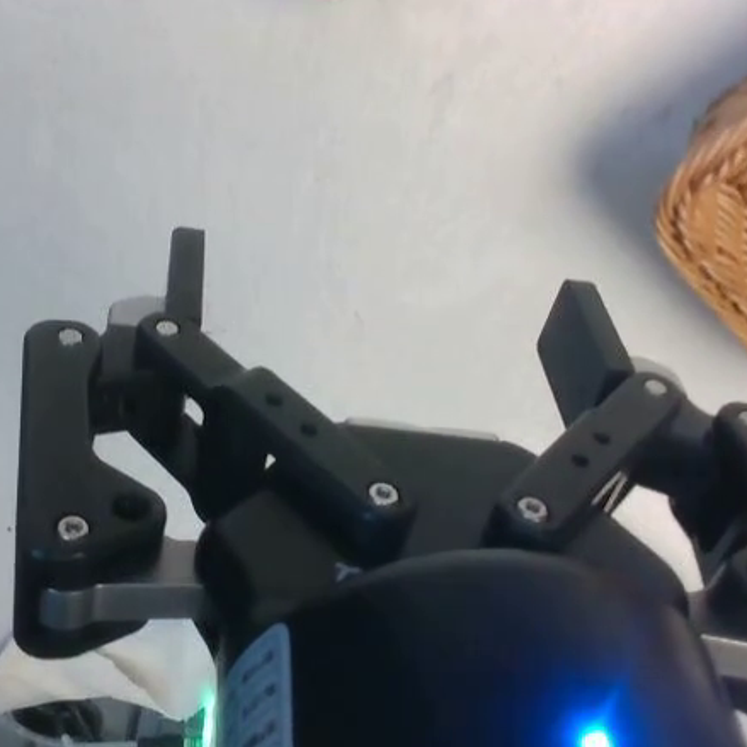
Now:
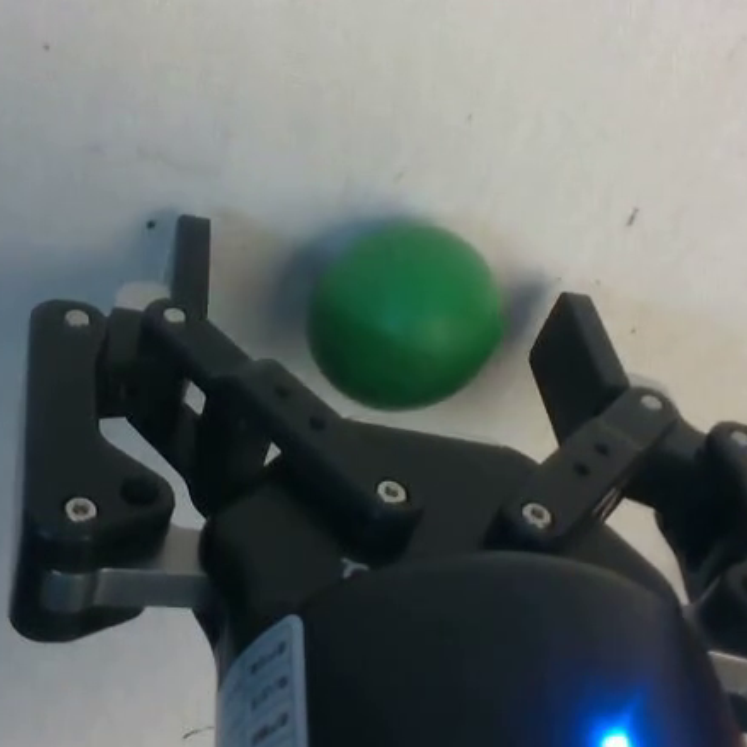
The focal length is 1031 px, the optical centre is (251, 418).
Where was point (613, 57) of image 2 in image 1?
out of view
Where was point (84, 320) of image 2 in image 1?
moved
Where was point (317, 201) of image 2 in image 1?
out of view
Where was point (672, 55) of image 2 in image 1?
out of view
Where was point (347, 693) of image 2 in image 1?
on the gripper
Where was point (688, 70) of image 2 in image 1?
out of view
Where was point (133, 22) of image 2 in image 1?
out of view
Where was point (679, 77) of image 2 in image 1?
out of view
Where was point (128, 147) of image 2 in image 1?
out of view
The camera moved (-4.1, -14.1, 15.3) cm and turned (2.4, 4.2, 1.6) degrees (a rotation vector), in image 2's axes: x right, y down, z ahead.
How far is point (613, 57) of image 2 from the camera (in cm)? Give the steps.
Same point in image 1: out of view, so can't triangulate
Depth ~ 21.8 cm
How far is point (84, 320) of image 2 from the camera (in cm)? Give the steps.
Same point in image 1: it moved, so can't triangulate
Depth ~ 18.1 cm
